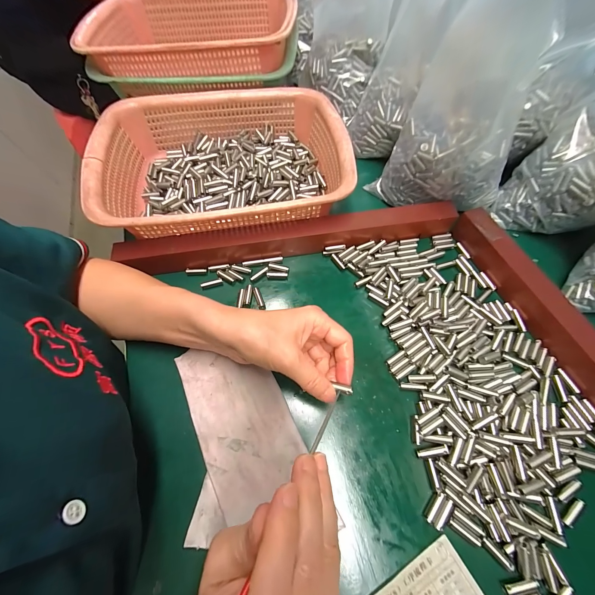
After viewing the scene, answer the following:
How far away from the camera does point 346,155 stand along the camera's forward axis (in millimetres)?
316

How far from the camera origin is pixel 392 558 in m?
0.213

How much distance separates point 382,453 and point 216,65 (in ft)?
1.642

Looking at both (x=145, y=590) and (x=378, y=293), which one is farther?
(x=378, y=293)

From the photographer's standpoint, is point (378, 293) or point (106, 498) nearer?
point (106, 498)

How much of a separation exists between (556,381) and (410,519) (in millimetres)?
193

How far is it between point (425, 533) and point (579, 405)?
18.7 cm

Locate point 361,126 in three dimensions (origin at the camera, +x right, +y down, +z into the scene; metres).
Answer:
(0.093, -0.247, 0.390)

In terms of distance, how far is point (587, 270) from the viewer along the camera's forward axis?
0.291 metres

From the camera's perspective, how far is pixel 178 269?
32.6 cm

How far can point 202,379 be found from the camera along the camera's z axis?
27.4 centimetres

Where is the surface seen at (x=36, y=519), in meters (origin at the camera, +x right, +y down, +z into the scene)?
(-0.116, 0.098, 0.120)

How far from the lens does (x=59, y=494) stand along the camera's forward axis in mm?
132

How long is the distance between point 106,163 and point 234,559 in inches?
15.19

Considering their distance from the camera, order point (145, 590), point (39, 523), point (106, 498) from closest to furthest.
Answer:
1. point (39, 523)
2. point (106, 498)
3. point (145, 590)

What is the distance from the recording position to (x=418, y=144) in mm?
300

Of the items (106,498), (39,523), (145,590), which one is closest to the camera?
(39,523)

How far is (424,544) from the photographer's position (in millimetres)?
216

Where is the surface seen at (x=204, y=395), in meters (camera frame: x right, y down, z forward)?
(-0.092, 0.096, 0.267)

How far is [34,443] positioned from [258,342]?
13.0 cm

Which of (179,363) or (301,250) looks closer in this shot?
(179,363)

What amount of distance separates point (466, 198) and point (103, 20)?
22.74 inches

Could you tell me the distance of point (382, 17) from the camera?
376mm
